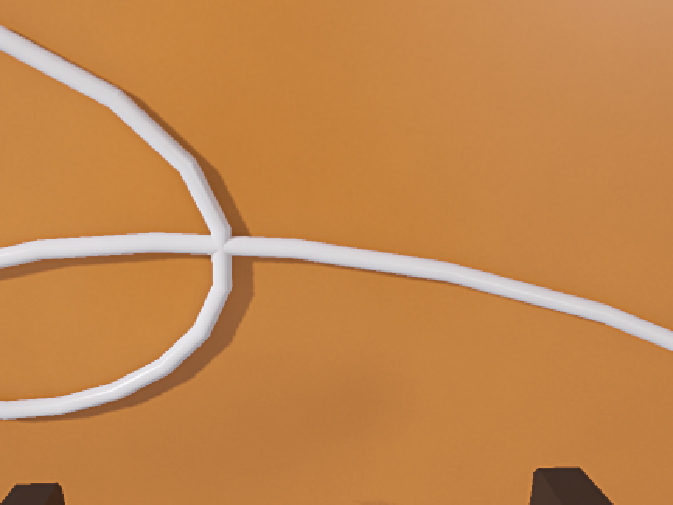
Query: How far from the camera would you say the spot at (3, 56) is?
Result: The spot at (3, 56) sits about 12.4 centimetres away.
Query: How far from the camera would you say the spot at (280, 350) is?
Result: The spot at (280, 350) sits about 14.8 centimetres away.
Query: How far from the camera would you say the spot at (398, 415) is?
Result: The spot at (398, 415) sits about 15.6 centimetres away.
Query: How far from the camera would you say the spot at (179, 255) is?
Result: The spot at (179, 255) sits about 13.9 centimetres away.
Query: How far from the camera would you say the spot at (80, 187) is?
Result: The spot at (80, 187) sits about 13.3 centimetres away.
